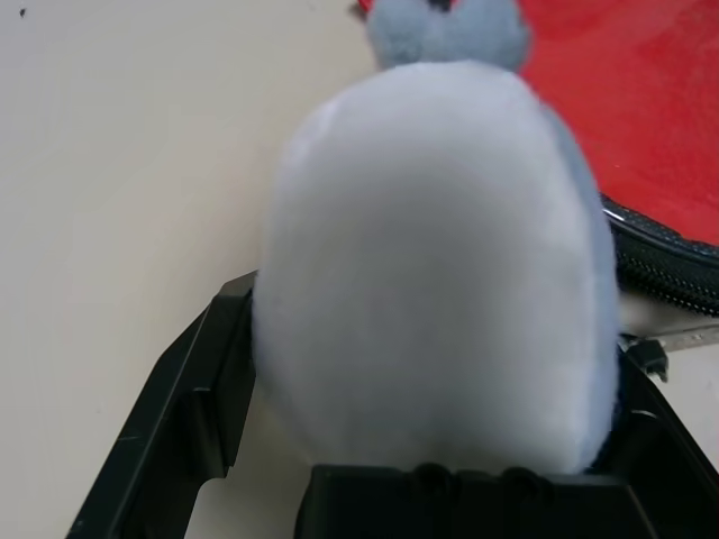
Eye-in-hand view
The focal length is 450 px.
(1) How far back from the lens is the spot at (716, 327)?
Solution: 13.0 centimetres
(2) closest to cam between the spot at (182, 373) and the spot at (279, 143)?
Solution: the spot at (182, 373)
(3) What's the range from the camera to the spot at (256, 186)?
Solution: 15.3 centimetres
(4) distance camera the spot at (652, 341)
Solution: 12.9 centimetres
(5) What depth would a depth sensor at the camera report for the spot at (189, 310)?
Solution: 14.2 centimetres
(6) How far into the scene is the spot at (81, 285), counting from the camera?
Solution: 14.8 centimetres
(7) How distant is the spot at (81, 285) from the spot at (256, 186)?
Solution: 6.8 centimetres
